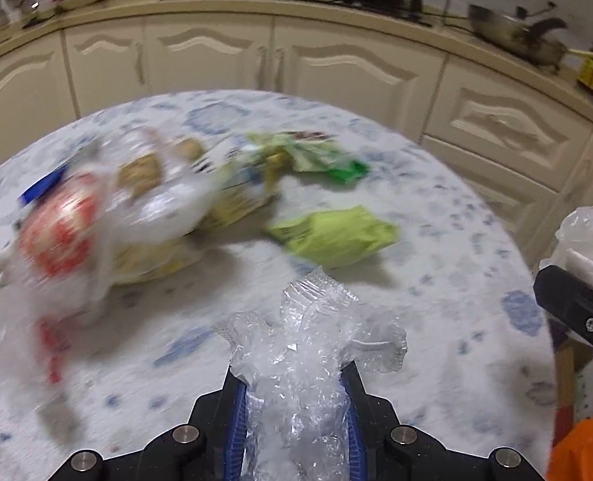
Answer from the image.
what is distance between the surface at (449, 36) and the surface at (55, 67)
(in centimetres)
123.1 centimetres

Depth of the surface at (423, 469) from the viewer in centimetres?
5.8 centimetres

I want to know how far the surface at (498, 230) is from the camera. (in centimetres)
30.6 centimetres

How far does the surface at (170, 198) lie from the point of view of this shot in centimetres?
18.9 centimetres

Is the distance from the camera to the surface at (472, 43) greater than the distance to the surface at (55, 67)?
no

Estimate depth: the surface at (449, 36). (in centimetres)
64.5 centimetres

